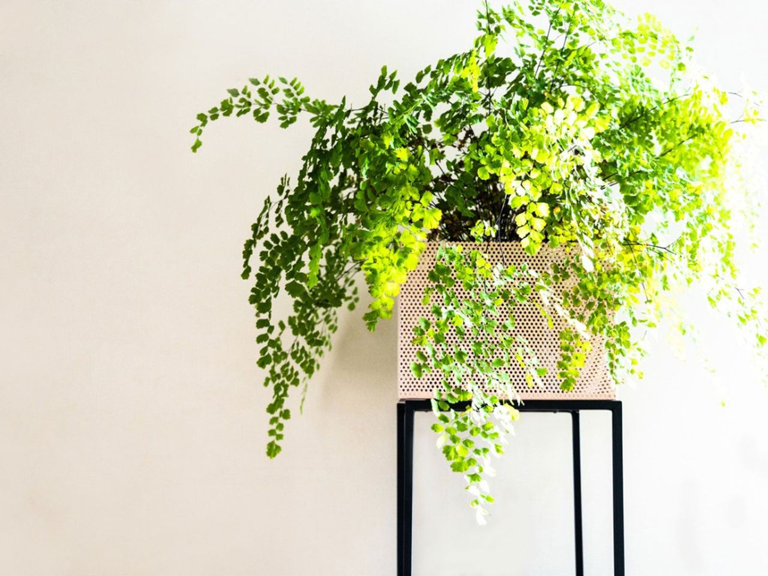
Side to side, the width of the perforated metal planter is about 25 centimeters.
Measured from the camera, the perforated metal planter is 128 centimeters away.
